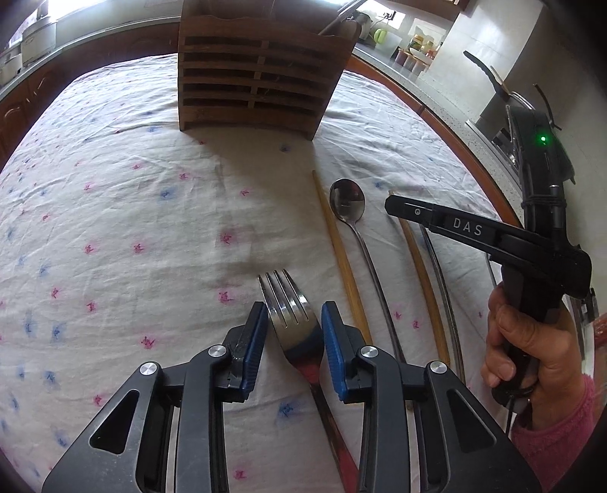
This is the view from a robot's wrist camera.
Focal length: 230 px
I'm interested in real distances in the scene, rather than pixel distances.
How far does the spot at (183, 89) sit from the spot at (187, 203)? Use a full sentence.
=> As the crow flies, the spot at (187, 203) to the spot at (183, 89) is 4.4 in.
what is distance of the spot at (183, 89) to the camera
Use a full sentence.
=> Seen from the camera, the spot at (183, 89) lies at a depth of 6.1 in.
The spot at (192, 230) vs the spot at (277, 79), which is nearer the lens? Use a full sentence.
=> When the spot at (192, 230) and the spot at (277, 79) are compared by distance to the camera, the closer is the spot at (192, 230).
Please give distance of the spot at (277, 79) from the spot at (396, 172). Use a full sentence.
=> Taking depth into account, the spot at (277, 79) and the spot at (396, 172) are 6.5 in apart.
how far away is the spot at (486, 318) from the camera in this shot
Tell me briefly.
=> The depth of the spot at (486, 318) is 6.7 in.
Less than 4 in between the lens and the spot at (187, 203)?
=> No.
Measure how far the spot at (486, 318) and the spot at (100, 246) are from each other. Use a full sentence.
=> Going straight from the spot at (486, 318) to the spot at (100, 246) covers 13.2 in.
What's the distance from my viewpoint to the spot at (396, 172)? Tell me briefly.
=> The camera depth at the spot at (396, 172) is 9.5 in.
